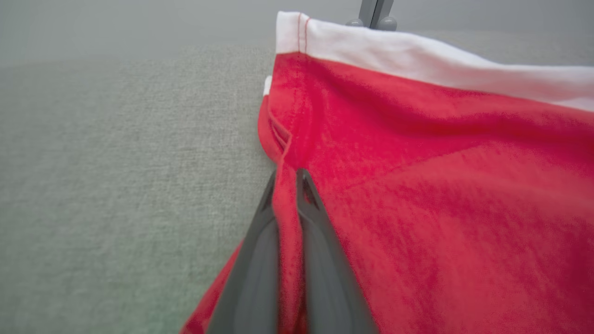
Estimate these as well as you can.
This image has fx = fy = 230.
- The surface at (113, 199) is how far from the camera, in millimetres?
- It's roughly 85 millimetres from the lens.
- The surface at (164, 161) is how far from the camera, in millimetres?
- It's roughly 94 millimetres from the lens.
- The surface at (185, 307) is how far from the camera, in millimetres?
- It's roughly 66 millimetres from the lens.
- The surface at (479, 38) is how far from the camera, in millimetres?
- It's roughly 165 millimetres from the lens.
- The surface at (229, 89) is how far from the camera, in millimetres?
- It's roughly 120 millimetres from the lens.
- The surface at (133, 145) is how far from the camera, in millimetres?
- It's roughly 100 millimetres from the lens.
